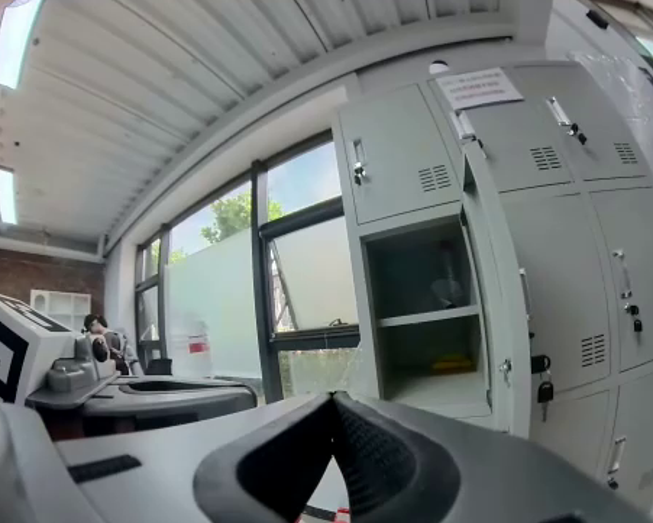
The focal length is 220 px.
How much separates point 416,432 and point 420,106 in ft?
2.363

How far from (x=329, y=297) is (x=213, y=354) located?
1.188m

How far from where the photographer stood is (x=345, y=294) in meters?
1.436

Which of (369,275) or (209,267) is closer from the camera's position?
(369,275)

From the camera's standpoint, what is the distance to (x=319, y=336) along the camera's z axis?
1.270 meters

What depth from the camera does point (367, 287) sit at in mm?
502

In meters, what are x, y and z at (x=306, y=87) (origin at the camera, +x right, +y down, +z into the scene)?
(-0.149, -1.199, 1.313)

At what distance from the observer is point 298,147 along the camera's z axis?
1.690 meters

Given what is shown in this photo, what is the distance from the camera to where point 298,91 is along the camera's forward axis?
1.339 metres

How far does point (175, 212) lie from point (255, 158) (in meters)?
1.222

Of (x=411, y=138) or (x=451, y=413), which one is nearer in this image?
(x=451, y=413)

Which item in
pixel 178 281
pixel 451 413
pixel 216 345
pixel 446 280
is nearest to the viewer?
pixel 451 413

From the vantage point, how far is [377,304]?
1.783ft

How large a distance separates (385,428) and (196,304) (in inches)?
89.39

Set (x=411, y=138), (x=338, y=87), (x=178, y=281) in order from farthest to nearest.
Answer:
(x=178, y=281) > (x=338, y=87) > (x=411, y=138)

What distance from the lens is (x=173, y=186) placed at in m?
1.906

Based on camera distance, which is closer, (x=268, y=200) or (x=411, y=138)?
(x=411, y=138)

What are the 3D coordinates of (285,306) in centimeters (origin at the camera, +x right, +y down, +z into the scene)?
(-30.7, 33.5, 160.7)

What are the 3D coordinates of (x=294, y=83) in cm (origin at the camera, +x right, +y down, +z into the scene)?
(-22.4, -120.6, 127.4)

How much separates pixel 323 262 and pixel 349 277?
214mm

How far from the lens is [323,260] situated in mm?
1513

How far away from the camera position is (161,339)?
205.8cm

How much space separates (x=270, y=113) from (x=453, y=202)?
1.570 m
